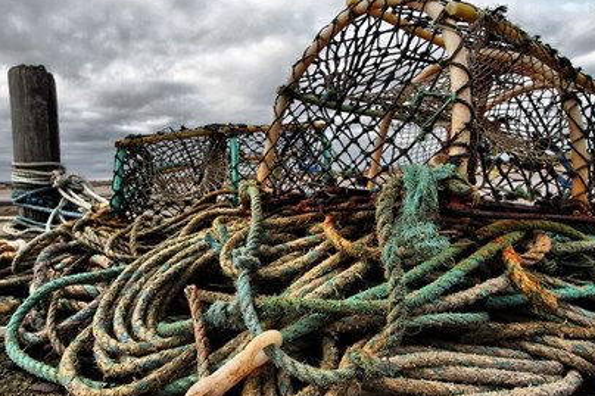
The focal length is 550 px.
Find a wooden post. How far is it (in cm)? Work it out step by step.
Pixel: (34, 130)
Edges: (31, 66), (39, 221)
Size in the image = sqrt((39 - 31)^2 + (221 - 66)^2) = 155 px
True size: about 63.8 cm
Depth = focal length * true size / size in the image = 550 * 63.8 / 155 = 226.4 cm
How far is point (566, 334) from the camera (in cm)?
100.2
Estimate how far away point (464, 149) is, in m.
1.068
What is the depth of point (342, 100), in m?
1.279
